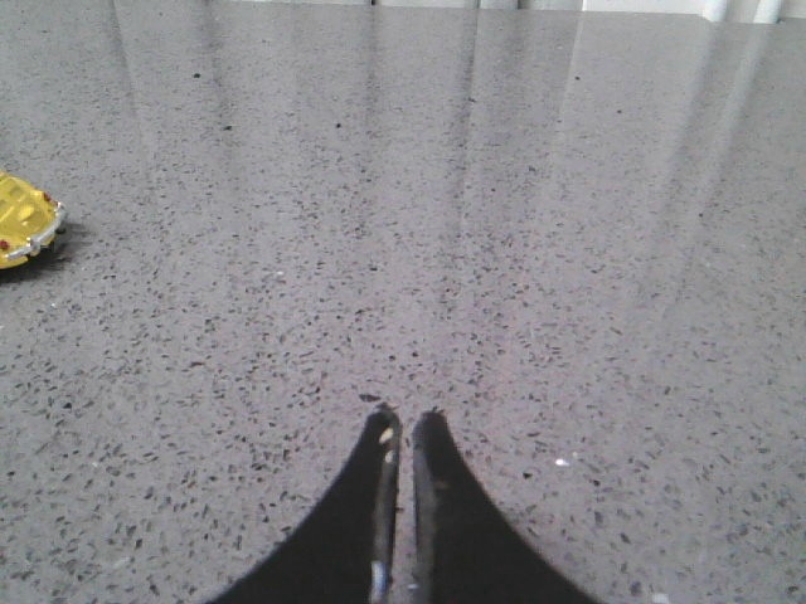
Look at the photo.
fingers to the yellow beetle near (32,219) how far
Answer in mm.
The gap is 185 mm.
